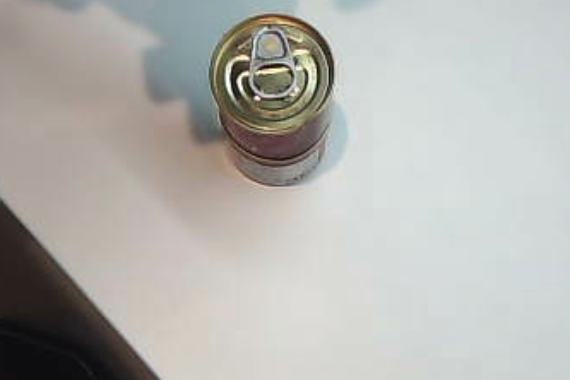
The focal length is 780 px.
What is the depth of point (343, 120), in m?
0.407
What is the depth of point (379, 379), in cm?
38.4
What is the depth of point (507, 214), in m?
0.398
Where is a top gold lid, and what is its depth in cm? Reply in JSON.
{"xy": [273, 67], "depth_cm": 33.7}
